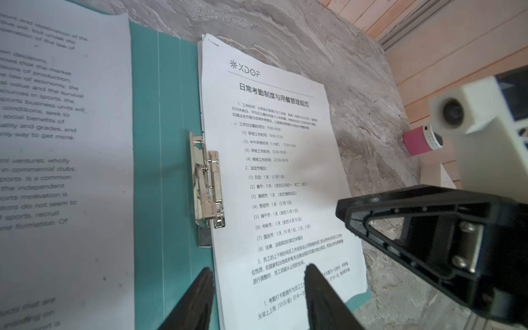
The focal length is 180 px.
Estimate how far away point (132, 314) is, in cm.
12.5
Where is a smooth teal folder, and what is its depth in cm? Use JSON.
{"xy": [169, 258], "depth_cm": 14.5}
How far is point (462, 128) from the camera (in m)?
0.129
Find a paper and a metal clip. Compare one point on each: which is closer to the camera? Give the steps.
Paper: pixel (268, 128), depth ~ 23.1 cm
Metal clip: pixel (208, 202), depth ~ 16.6 cm
Compare the depths: 16.6 < 23.1
Closer: metal clip
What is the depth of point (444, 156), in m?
0.527
